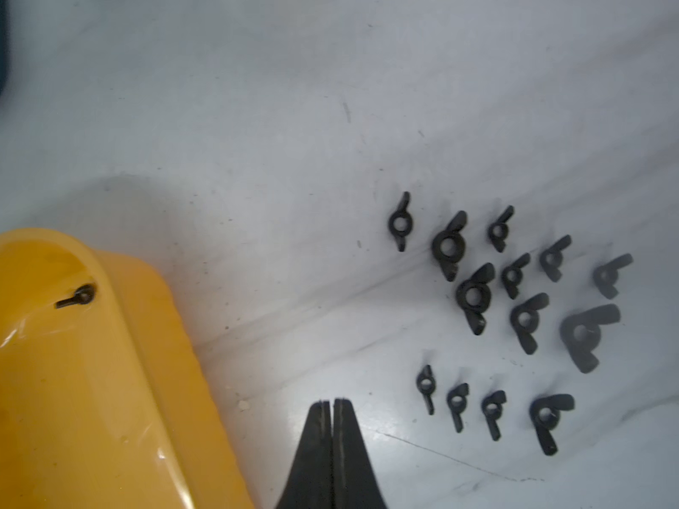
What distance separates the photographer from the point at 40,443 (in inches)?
7.66

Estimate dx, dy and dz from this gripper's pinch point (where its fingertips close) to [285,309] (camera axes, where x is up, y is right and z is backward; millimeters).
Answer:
(16, -36, -98)

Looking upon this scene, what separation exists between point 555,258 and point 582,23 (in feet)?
0.48

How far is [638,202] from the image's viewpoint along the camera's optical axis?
0.601 feet

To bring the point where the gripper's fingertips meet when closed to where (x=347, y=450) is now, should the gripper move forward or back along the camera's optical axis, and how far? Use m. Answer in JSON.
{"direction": "back", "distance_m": 0.023}

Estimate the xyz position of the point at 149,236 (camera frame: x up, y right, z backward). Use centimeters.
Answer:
(1.2, -13.6, -20.2)

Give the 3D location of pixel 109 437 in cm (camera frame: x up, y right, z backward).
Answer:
(-11.7, -15.8, -19.2)

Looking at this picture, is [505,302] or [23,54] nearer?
[505,302]

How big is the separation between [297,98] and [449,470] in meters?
0.25

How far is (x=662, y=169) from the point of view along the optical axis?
0.18 metres

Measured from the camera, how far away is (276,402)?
0.622ft

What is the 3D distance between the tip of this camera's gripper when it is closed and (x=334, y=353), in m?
0.10

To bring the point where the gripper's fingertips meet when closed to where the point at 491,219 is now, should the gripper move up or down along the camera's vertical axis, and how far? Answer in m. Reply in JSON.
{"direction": "up", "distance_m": 0.072}

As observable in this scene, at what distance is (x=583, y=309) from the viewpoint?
0.18m

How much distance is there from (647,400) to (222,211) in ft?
0.96

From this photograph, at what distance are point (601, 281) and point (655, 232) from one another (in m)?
0.04

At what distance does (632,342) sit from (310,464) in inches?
8.59

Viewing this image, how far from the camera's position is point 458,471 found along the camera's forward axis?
18.2cm

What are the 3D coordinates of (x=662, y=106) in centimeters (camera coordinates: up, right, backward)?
(8.8, 20.6, -18.6)

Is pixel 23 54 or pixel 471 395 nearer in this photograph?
pixel 471 395

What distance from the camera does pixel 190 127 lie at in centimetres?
20.5

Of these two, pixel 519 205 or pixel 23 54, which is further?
pixel 23 54

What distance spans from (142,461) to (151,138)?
0.21 metres

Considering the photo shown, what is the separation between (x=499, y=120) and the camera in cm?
19.2

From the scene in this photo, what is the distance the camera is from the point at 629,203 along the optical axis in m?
0.18
